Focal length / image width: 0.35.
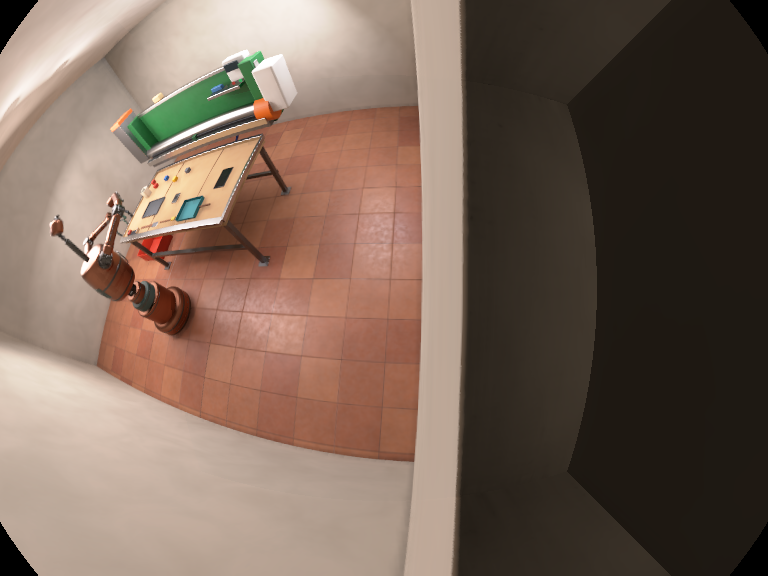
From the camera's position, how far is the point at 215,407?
195.8cm

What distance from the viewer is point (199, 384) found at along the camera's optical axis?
6.745 feet

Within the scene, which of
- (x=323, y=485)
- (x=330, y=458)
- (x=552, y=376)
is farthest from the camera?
(x=330, y=458)

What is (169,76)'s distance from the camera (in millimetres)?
2249

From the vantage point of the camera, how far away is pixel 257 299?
2.31 meters

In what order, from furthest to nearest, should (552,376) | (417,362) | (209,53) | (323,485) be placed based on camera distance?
(209,53) → (417,362) → (323,485) → (552,376)

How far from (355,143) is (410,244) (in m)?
1.63

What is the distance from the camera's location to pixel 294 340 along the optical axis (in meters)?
2.12

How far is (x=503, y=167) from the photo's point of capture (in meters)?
0.23

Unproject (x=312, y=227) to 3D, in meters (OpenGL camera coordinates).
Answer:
(-0.697, 0.589, -2.535)

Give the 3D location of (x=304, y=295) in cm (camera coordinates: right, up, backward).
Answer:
(-68.4, -6.5, -226.4)

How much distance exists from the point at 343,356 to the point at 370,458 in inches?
31.90

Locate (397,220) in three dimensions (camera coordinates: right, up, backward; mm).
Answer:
(124, 620, -2437)

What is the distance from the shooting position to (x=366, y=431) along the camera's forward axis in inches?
70.26

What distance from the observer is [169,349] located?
2236mm

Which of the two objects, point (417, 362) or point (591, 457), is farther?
point (417, 362)

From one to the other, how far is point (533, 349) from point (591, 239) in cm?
9.7

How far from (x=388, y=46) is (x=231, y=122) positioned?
6.725ft

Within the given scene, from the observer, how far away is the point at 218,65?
2346mm

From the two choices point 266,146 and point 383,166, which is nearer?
point 383,166

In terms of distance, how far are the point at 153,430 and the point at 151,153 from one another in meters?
3.11

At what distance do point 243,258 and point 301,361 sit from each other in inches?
50.23

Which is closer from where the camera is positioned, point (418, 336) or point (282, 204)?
point (418, 336)
